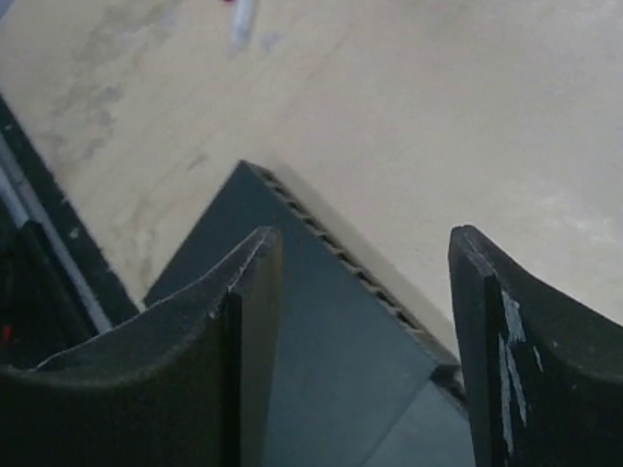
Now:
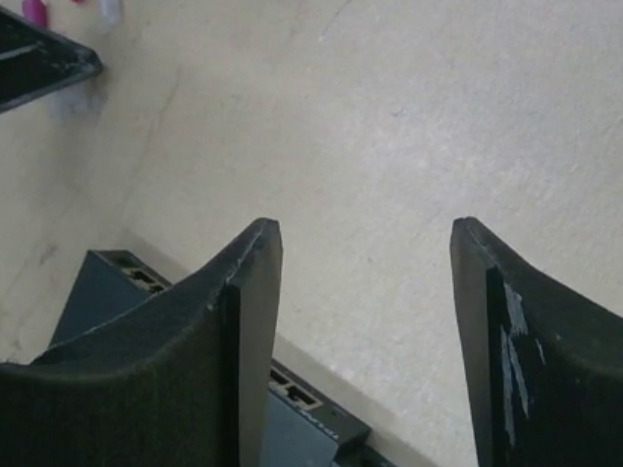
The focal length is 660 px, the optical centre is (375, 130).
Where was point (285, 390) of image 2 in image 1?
[393, 312]
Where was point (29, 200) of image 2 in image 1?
[191, 112]
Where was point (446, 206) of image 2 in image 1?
[577, 182]
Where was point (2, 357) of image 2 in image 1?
[137, 241]
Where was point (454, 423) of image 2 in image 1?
hidden
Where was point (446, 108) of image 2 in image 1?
[595, 95]
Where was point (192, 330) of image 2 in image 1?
on the gripper
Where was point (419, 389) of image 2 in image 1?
hidden
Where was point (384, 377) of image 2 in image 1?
hidden
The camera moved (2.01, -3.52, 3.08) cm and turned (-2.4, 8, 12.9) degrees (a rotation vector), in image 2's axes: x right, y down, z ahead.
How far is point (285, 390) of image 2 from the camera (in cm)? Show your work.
In image 1: (393, 312)
Lens distortion: small
Without the rotation = (393, 312) rotated by (2.4, -8, -12.9) degrees = (339, 285)
Shift in y = 285 - 390 = -105 px
Pixels from centre = 285 - 130 = 155 px
Depth = (focal length · move down - pixels from centre · move ahead) / shift = (660 · (-3.52) - 155 · 3.08) / (-105) = (-2323.2 - 477.4) / (-105) = -2800.6 / (-105) = 26.7 cm
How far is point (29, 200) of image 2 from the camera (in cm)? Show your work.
In image 1: (191, 112)
Lens distortion: small
Without the rotation = (191, 112) rotated by (2.4, -8, -12.9) degrees = (85, 137)
Shift in y = 137 - 200 = -63 px
Pixels from centre = 137 - 130 = 7 px
Depth = (focal length · move down - pixels from centre · move ahead) / shift = (660 · (-3.52) - 7 · 3.08) / (-63) = (-2323.2 - 21.56) / (-63) = -2344.76 / (-63) = 37.2 cm
